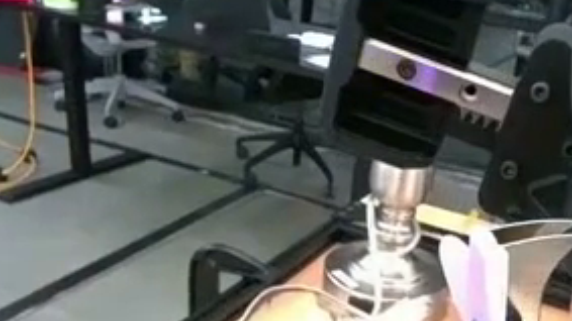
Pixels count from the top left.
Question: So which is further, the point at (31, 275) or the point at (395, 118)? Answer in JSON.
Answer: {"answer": "point at (31, 275)"}

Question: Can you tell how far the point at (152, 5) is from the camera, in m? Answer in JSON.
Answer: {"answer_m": 2.49}

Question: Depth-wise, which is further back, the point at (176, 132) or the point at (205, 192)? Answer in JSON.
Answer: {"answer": "point at (176, 132)"}

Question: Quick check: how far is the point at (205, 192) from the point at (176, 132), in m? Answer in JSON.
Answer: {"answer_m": 0.81}

